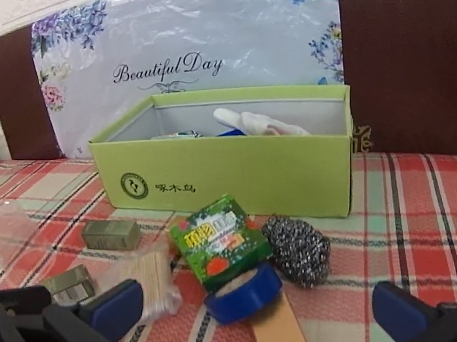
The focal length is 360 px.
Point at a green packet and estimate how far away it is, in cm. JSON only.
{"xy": [219, 240], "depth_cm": 27.8}
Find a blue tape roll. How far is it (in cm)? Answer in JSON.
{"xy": [246, 293], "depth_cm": 23.5}
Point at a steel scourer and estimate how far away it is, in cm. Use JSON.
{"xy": [297, 249], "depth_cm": 28.0}
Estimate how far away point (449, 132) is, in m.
0.434
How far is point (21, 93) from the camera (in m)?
0.537
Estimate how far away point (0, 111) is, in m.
0.579
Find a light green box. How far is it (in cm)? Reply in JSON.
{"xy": [227, 177], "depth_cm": 35.3}
